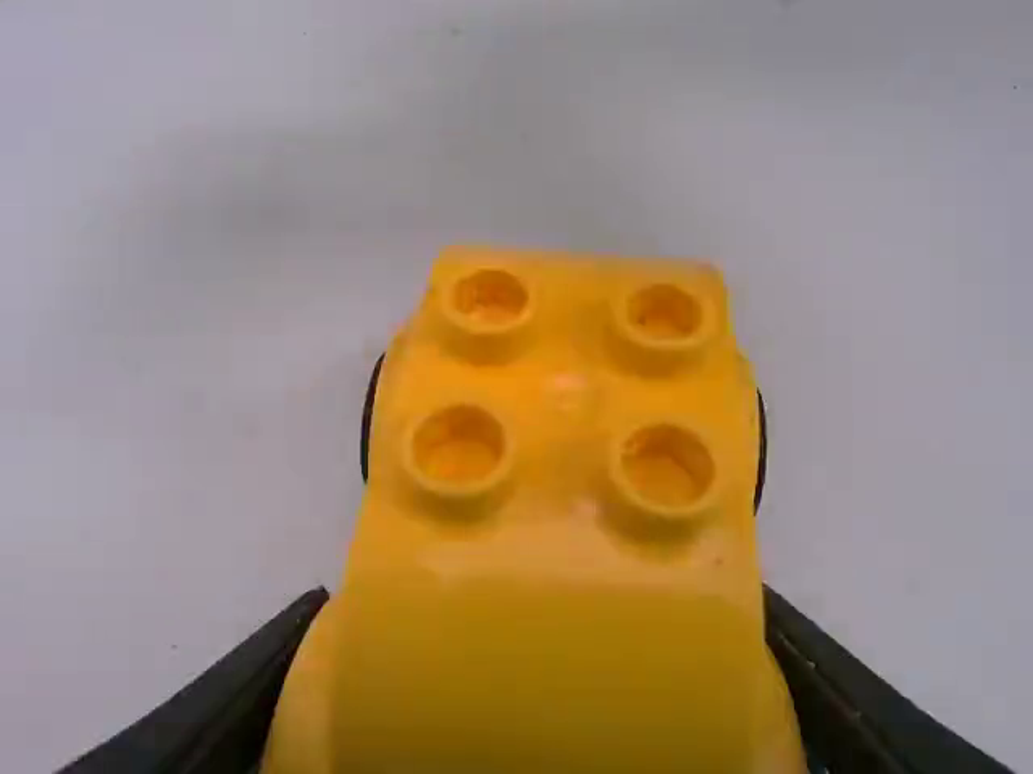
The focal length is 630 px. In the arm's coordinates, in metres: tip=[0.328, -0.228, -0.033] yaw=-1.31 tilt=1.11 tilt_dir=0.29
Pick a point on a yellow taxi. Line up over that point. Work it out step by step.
Yellow taxi: at (565, 549)
Where the gripper would land: (533, 621)
Error right in the picture ≈ 0.005 m
Error up in the picture ≈ -0.008 m, after correcting for the viewing angle (in raw pixels, the point is above the landing spot)
Picture right, in the arm's axes = (cos(yaw), sin(yaw)) = (cos(-1.31), sin(-1.31)) = (0.258, -0.966)
Picture up, in the arm's axes = (-sin(yaw), cos(yaw)) = (0.966, 0.258)
Move = error right × picture right + error up × picture up = 0.005 × (0.258, -0.966) + (-0.008) × (0.966, 0.258) = (-0.006, -0.007) m
Goal = tip + move = (0.328, -0.228) + (-0.006, -0.007) = (0.322, -0.235) m
Distance to move = √((-0.006)² + (-0.007)²) = 0.009 m
Lined up to begin with (within 0.02 m)? 0.009 < 0.02, so yes
